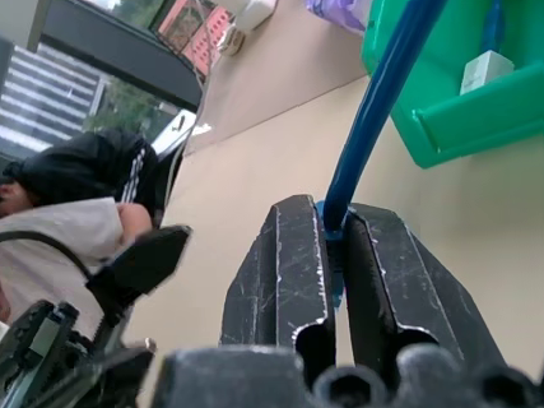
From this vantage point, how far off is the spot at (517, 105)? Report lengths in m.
roughly 0.206 meters
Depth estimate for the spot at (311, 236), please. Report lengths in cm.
roughly 7.9 centimeters
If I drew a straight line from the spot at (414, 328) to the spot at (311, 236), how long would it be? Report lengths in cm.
roughly 2.3 centimeters
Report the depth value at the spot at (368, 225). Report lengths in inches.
roughly 3.3 inches
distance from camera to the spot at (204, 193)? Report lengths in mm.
roughly 640 millimeters
